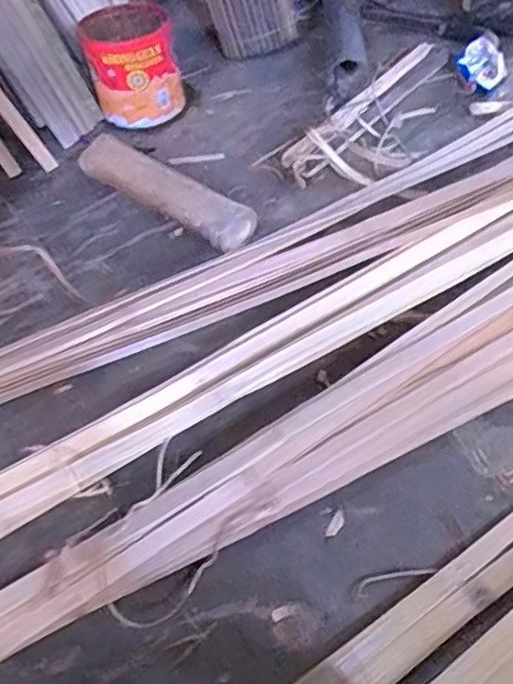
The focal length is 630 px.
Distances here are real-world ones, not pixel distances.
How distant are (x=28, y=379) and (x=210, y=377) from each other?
209 millimetres

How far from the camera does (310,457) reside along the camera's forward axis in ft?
2.14

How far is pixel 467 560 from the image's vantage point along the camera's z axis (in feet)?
1.93

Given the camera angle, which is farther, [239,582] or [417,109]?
[417,109]

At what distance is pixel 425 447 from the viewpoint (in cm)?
66.5

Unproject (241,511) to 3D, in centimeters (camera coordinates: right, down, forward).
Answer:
(-1.3, 16.6, 62.8)

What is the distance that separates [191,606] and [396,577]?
192 mm

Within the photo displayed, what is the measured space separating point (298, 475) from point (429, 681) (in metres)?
0.21

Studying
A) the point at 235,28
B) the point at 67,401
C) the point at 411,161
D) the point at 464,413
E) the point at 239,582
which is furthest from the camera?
the point at 235,28

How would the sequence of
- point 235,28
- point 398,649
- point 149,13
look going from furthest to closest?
point 235,28 > point 149,13 > point 398,649

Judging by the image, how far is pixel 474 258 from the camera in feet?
2.65

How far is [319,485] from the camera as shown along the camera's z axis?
64.5 centimetres

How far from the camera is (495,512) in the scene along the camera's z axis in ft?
2.03

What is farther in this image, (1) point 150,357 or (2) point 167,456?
(1) point 150,357

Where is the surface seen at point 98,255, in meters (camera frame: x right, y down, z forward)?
(-0.225, -0.126, 0.918)

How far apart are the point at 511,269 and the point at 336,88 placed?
20.50 inches

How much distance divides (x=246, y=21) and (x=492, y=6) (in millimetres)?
505

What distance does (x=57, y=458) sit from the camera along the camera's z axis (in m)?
0.67

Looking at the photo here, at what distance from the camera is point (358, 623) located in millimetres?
570

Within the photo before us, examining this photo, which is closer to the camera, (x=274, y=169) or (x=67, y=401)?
(x=67, y=401)

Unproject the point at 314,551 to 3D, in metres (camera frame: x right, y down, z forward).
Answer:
(0.057, 0.202, 0.613)

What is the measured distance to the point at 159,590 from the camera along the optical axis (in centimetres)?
60.3

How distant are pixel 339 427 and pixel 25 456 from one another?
32.8 cm
